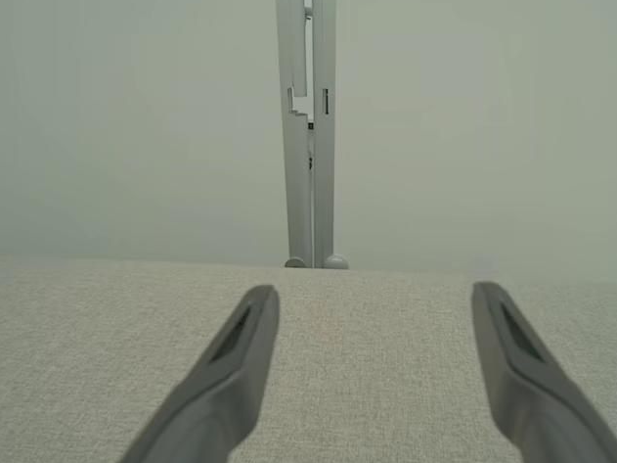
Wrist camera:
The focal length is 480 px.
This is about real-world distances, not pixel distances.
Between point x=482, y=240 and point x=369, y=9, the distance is 381 millimeters.
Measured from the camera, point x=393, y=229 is 768 millimeters away.
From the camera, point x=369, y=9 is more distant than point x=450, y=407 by 361 millimeters.
